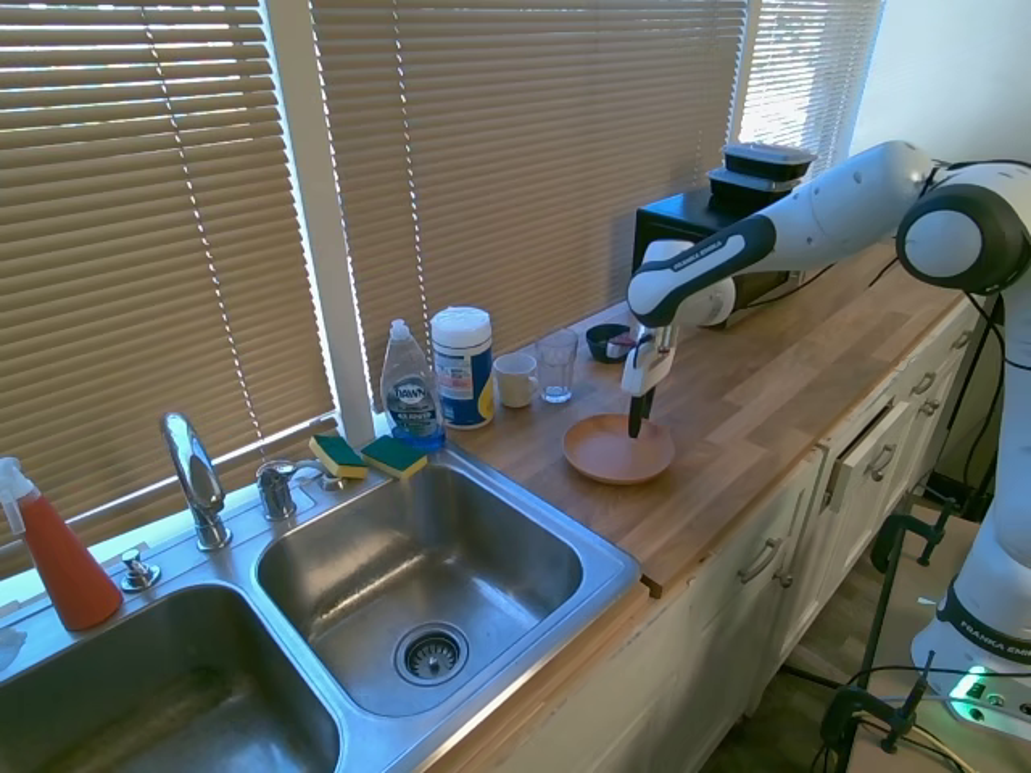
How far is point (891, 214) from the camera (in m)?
0.741
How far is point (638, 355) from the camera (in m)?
1.062
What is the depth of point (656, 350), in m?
1.103
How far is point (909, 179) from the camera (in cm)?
71.5
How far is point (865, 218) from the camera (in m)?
0.753
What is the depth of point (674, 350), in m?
1.209
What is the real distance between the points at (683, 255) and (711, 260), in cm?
4.7
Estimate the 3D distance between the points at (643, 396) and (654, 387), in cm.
6.8
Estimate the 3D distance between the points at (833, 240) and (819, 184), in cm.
7.1
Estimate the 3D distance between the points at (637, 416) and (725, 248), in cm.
37.1
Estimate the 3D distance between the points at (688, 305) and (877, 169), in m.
0.305
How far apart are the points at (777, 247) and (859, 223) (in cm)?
9.7
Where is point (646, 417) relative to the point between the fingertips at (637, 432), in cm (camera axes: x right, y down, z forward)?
2.0, -2.6, 1.2
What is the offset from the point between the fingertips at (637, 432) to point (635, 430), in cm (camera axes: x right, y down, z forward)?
-0.9, -0.5, -3.5
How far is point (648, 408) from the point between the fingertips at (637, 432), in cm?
5.0
